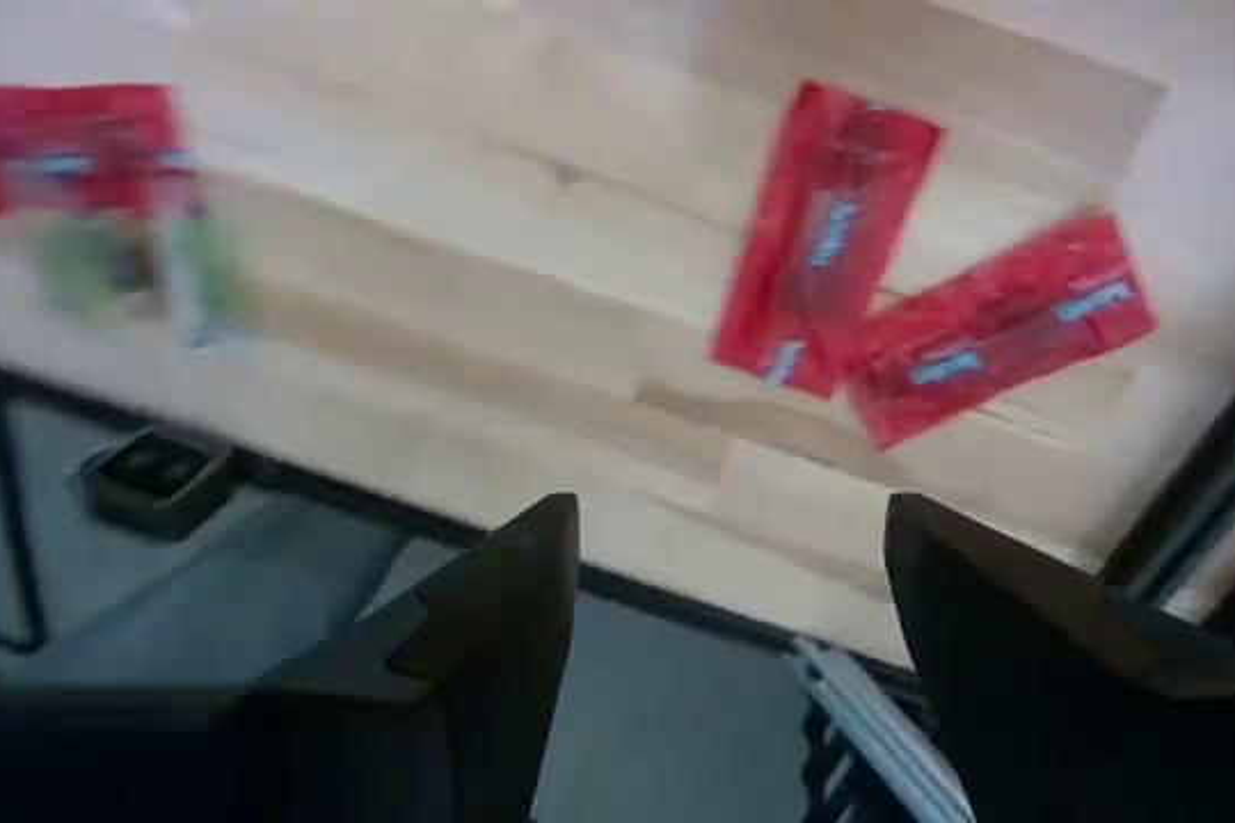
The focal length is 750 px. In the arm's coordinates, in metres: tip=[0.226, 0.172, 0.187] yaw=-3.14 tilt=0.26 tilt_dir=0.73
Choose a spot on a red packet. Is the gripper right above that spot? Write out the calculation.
Red packet: at (854, 147)
Going straight down, the gripper lands at: (814, 192)
Error right in the image ≈ 0.012 m
Error up in the image ≈ 0.017 m
Image right, in the arm's axes = (cos(yaw), sin(yaw)) = (cos(-3.14), sin(-3.14)) = (-1.000, -0.002)
Image up, in the arm's axes = (-sin(yaw), cos(yaw)) = (0.002, -1.000)
Move = error right * image right + error up * image up = 0.012 * (-1.000, -0.002) + 0.017 * (0.002, -1.000) = (-0.012, -0.017) m
Goal = tip + move = (0.226, 0.172) + (-0.012, -0.017) = (0.214, 0.155) m
Distance to move = sqrt((-0.012)^2 + (-0.017)^2) = 0.021 m
Lined up (within 0.02 m)? 0.021 >= 0.02, so no
